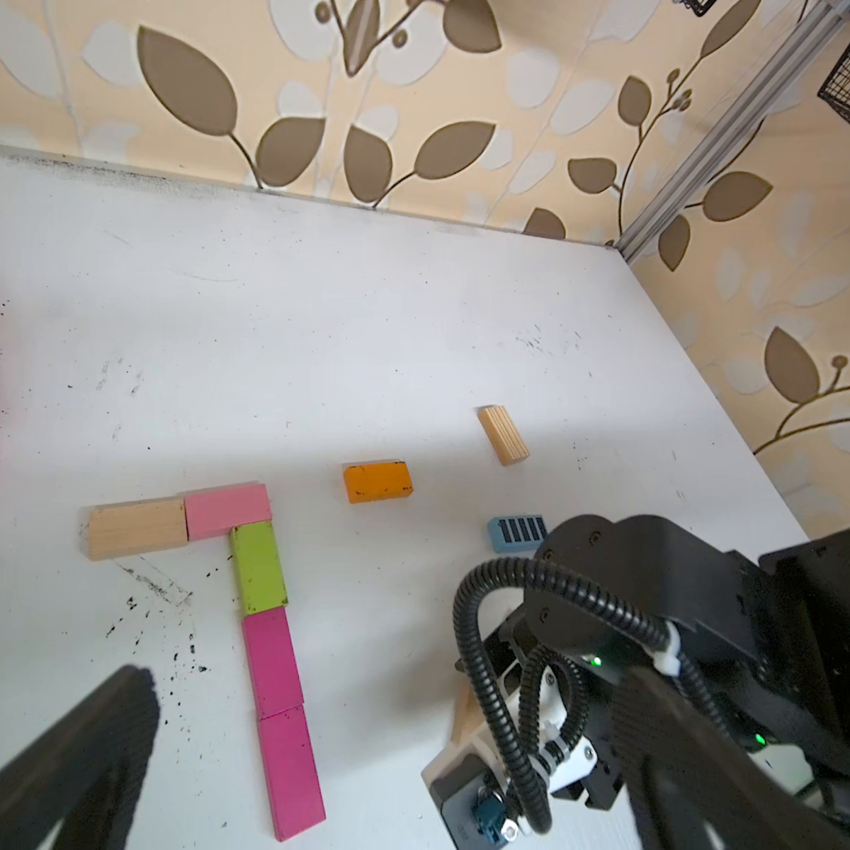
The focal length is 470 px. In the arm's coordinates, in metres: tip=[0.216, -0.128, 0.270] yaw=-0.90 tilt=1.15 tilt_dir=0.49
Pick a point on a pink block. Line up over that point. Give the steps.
Pink block: pixel (283, 733)
Where the gripper would land: (231, 767)
Gap right in the picture: about 0.027 m
Gap up in the picture: about 0.017 m
Picture right, in the arm's axes = (cos(yaw), sin(yaw)) = (cos(-0.90), sin(-0.90)) = (0.622, -0.783)
Picture up, in the arm's axes = (-sin(yaw), cos(yaw)) = (0.783, 0.622)
Move = gap right * picture right + gap up * picture up = 0.027 * (0.622, -0.783) + 0.017 * (0.783, 0.622) = (0.030, -0.011) m
New position = tip + move = (0.216, -0.128) + (0.030, -0.011) = (0.246, -0.139) m
Length of the move = sqrt(0.030^2 + (-0.011)^2) = 0.032 m
Already lined up (within 0.02 m)? 0.032 >= 0.02, so no
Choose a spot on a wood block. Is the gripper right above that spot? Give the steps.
Wood block: pixel (137, 526)
Where the gripper would land: (231, 767)
Gap right in the picture: about -0.089 m
Gap up in the picture: about 0.126 m
Picture right, in the arm's axes = (cos(yaw), sin(yaw)) = (cos(-0.90), sin(-0.90)) = (0.622, -0.783)
Picture up, in the arm's axes = (-sin(yaw), cos(yaw)) = (0.783, 0.622)
Move = gap right * picture right + gap up * picture up = -0.089 * (0.622, -0.783) + 0.126 * (0.783, 0.622) = (0.043, 0.148) m
New position = tip + move = (0.216, -0.128) + (0.043, 0.148) = (0.259, 0.020) m
Length of the move = sqrt(0.043^2 + 0.148^2) = 0.154 m
Lined up (within 0.02 m)? 0.154 >= 0.02, so no
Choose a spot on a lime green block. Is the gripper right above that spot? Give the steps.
Lime green block: pixel (255, 538)
Where the gripper would land: (231, 767)
Gap right in the picture: about -0.011 m, ignoring height (the point only appears right of the landing spot because of the viewpoint)
Gap up in the picture: about 0.130 m
Picture right, in the arm's axes = (cos(yaw), sin(yaw)) = (cos(-0.90), sin(-0.90)) = (0.622, -0.783)
Picture up, in the arm's axes = (-sin(yaw), cos(yaw)) = (0.783, 0.622)
Move = gap right * picture right + gap up * picture up = -0.011 * (0.622, -0.783) + 0.130 * (0.783, 0.622) = (0.095, 0.089) m
New position = tip + move = (0.216, -0.128) + (0.095, 0.089) = (0.311, -0.039) m
Length of the move = sqrt(0.095^2 + 0.089^2) = 0.130 m
Lined up (within 0.02 m)? 0.130 >= 0.02, so no
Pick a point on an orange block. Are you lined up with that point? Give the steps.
Orange block: pixel (372, 482)
Where the gripper would land: (231, 767)
Gap right in the picture: about 0.079 m
Gap up in the picture: about 0.191 m
Picture right, in the arm's axes = (cos(yaw), sin(yaw)) = (cos(-0.90), sin(-0.90)) = (0.622, -0.783)
Picture up, in the arm's axes = (-sin(yaw), cos(yaw)) = (0.783, 0.622)
Move = gap right * picture right + gap up * picture up = 0.079 * (0.622, -0.783) + 0.191 * (0.783, 0.622) = (0.199, 0.057) m
New position = tip + move = (0.216, -0.128) + (0.199, 0.057) = (0.415, -0.071) m
Length of the move = sqrt(0.199^2 + 0.057^2) = 0.207 m
Lined up (within 0.02 m)? 0.207 >= 0.02, so no
